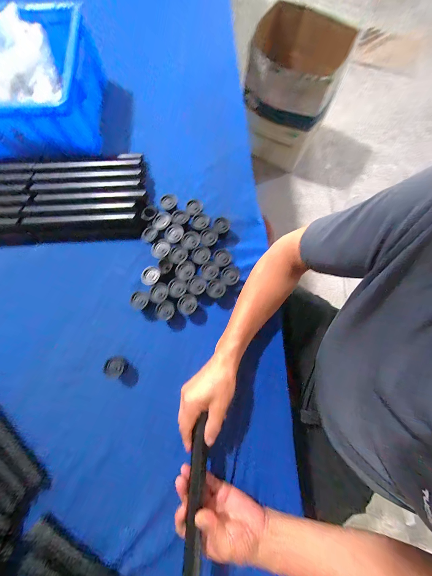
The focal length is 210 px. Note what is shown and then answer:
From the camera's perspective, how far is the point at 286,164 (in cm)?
128.8

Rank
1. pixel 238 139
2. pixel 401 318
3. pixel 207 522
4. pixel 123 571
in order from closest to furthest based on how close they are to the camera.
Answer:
pixel 401 318 → pixel 207 522 → pixel 123 571 → pixel 238 139

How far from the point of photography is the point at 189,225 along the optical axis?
16.72 inches

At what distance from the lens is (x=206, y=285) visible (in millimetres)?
403

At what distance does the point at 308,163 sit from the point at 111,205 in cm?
132.3

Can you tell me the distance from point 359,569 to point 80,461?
0.452 meters

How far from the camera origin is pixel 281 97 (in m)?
0.916

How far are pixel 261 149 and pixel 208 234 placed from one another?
98.7 cm

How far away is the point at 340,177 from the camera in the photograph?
1.454 m

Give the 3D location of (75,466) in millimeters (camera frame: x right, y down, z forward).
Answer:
(-252, 320, 381)

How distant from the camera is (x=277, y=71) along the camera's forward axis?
0.788m

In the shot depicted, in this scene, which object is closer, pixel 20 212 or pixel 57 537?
pixel 57 537

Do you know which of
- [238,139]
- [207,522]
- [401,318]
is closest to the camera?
[401,318]

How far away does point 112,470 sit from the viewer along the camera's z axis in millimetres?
382

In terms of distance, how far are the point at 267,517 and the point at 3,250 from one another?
693 millimetres

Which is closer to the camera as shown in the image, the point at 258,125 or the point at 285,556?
the point at 285,556

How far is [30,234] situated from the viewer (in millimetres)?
435

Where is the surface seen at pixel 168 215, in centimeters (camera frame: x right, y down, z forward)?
(-9.7, -14.6, 43.0)

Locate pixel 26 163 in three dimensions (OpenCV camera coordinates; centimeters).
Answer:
(-39.0, -25.6, 43.8)

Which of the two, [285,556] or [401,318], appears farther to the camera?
[285,556]

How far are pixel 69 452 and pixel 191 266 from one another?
1.340 ft

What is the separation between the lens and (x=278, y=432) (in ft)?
1.366

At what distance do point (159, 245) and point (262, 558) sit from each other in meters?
0.507
